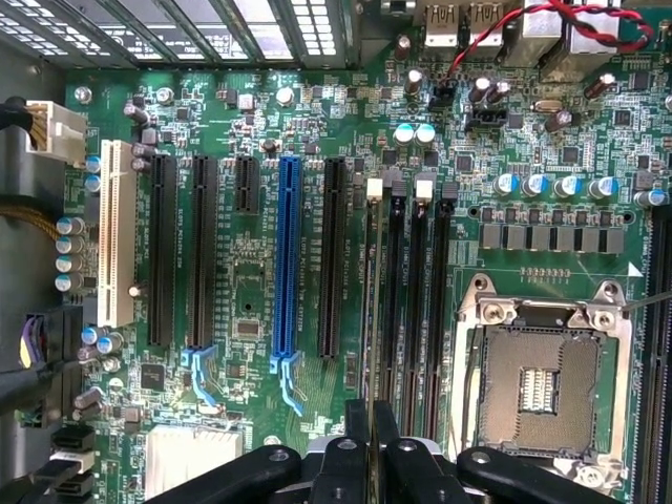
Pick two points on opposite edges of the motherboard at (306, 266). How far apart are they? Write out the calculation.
Real size: about 27.4 cm
Endpoints: (59, 268), (660, 265)
Size in the image = sqrt((660 - 59)^2 + (268 - 265)^2) = 601 px
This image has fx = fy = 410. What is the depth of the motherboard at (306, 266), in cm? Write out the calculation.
Depth = focal length * real size / size in the image = 410 * 27.4 / 601 = 18.7 cm
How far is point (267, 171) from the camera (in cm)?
19.5
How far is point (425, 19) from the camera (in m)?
0.17
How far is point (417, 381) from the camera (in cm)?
19.0
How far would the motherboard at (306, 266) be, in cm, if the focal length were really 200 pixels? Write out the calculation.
Depth = focal length * real size / size in the image = 200 * 27.4 / 601 = 9.1 cm
